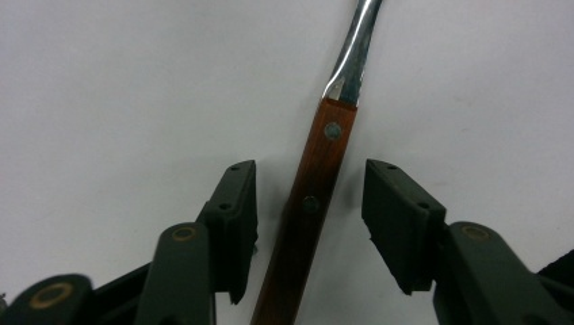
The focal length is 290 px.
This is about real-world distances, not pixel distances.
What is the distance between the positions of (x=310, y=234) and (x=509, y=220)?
84 millimetres

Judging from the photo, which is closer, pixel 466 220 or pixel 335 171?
pixel 335 171

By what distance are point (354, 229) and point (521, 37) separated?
0.094 meters

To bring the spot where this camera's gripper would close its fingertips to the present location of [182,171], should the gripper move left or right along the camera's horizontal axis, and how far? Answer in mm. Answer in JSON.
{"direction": "left", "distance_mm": 51}

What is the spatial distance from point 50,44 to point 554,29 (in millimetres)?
184

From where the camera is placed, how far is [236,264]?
71 millimetres

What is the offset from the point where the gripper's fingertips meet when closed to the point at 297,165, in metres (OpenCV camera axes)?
(-0.006, -0.006, 0.001)

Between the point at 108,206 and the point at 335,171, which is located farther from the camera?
the point at 108,206

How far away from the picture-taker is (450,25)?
0.106 metres

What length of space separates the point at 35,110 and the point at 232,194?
94 mm

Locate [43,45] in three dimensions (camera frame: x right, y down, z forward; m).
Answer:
(-0.091, -0.044, 0.109)

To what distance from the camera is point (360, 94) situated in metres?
0.110

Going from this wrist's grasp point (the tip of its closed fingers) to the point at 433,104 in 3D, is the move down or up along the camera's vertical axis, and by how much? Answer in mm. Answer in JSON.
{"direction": "up", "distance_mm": 29}

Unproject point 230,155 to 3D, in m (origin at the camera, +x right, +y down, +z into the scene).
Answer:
(-0.022, -0.003, 0.114)

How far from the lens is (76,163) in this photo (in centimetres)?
11.5

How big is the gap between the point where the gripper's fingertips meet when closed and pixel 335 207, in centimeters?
1.4

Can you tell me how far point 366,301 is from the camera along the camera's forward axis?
12.2 cm

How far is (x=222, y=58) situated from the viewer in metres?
0.109

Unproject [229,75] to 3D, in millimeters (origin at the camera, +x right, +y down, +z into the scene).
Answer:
(-22, -33, 109)

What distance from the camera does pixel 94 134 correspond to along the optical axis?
11.4 cm

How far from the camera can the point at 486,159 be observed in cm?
11.3

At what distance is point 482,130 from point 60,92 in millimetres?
162

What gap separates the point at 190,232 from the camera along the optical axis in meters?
0.067

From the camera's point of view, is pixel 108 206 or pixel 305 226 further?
pixel 108 206

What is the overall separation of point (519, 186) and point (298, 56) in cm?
10.0
